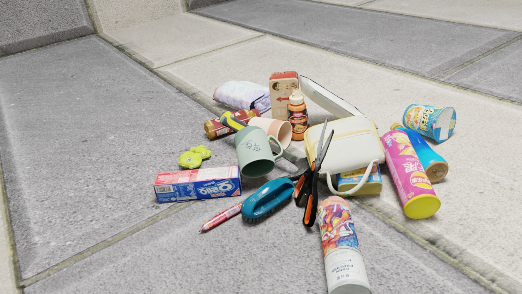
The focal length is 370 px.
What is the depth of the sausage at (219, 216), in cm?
83.2
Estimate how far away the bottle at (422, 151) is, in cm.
92.7
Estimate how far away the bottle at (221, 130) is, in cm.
115.3
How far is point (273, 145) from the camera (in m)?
0.962
